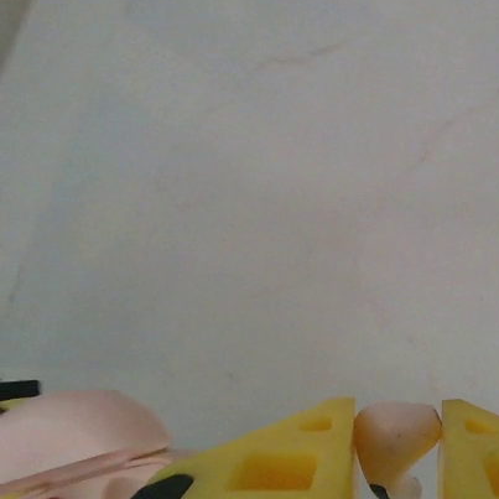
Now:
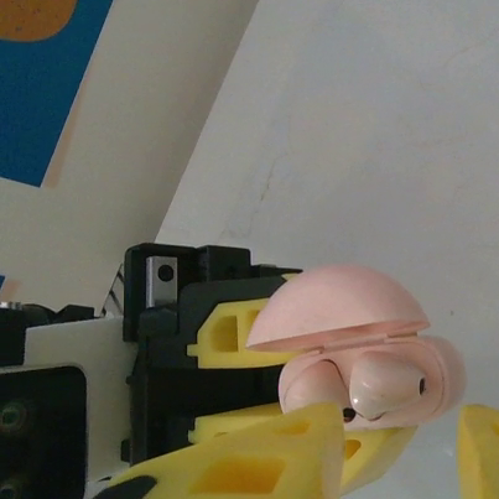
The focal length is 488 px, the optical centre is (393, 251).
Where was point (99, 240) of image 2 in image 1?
out of view
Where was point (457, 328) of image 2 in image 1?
[238, 390]
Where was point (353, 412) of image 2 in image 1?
moved
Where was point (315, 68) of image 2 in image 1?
[64, 146]
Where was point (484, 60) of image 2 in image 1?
[233, 113]
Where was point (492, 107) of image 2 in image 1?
[245, 156]
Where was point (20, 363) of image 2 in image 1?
out of view
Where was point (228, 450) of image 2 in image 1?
on the gripper
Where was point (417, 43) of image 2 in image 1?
[169, 107]
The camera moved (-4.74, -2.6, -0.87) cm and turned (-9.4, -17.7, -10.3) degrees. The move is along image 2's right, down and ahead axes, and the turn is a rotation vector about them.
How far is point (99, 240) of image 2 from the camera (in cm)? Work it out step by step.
Match in image 1: out of view, so can't triangulate
Estimated depth ~ 65.8 cm
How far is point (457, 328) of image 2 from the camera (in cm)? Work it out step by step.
Match in image 1: (238, 390)
Lens distortion: small
Corrected for the turn = (238, 390) rotated by (9.4, 17.7, 10.3) degrees = (382, 287)
Disparity in x = 382 - 457 = -75 px
Pixels from centre = 382 - 393 = -11 px
Depth = (focal length * move right - pixels from centre * move ahead) / disparity = (488 * (-4.74) - (-11) * (-0.87)) / (-75) = (-2313.12 - 9.57) / (-75) = -2322.69 / (-75) = 31.0 cm
